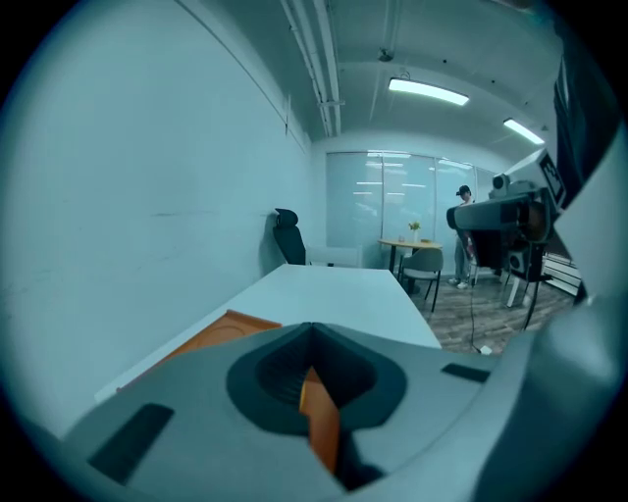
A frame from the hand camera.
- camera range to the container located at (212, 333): 20.9 cm
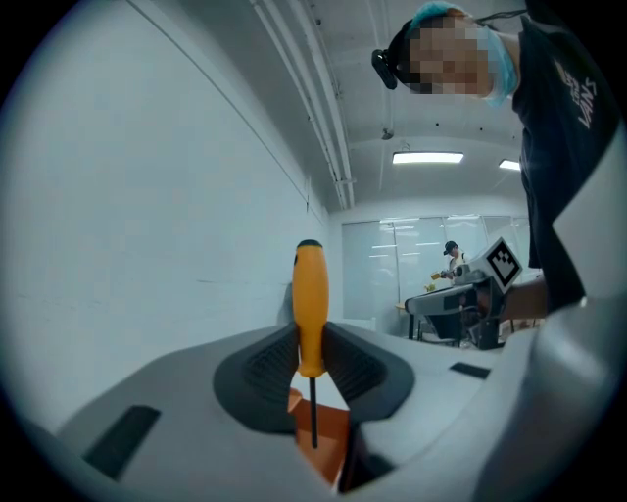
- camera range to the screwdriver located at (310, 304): 10.5 cm
